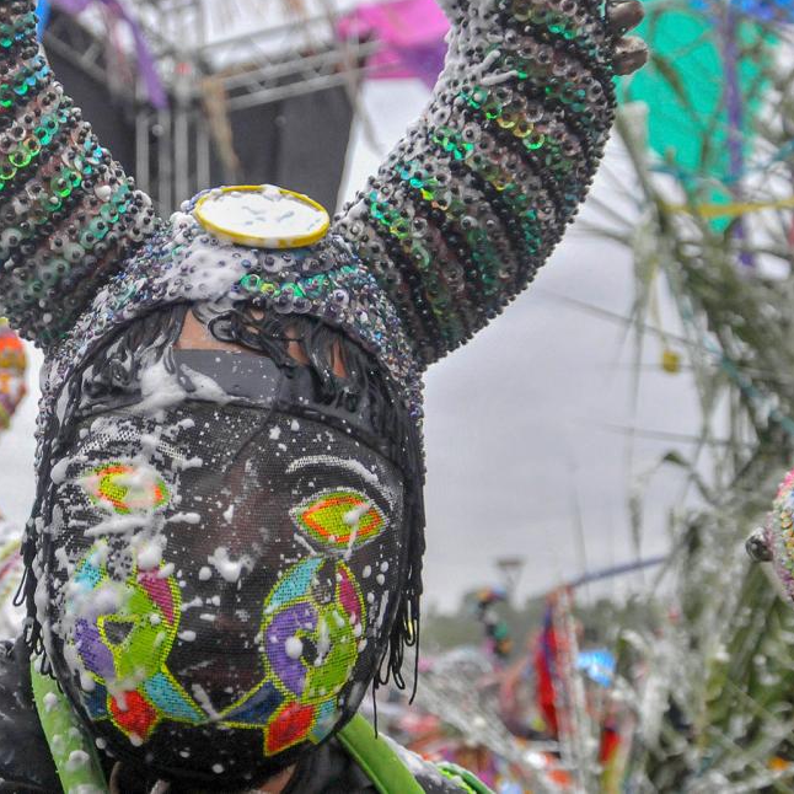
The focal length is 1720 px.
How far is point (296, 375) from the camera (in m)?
0.922
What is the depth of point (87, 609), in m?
0.901
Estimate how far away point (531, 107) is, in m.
0.984
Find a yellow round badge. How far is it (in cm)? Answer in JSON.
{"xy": [262, 216], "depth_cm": 96.9}
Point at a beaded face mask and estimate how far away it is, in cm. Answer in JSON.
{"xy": [218, 570], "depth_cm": 88.5}
